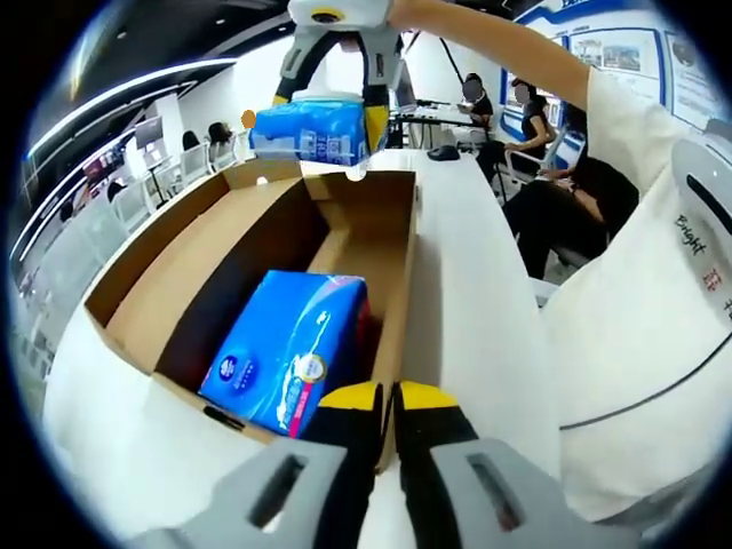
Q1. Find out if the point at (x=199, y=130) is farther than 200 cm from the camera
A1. yes

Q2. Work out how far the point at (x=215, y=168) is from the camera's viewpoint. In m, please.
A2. 2.414

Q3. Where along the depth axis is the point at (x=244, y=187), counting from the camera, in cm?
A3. 31.5

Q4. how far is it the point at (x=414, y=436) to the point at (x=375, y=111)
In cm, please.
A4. 23.6

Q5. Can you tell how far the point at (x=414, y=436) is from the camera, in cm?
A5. 6.7

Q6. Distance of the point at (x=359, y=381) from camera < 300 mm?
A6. yes

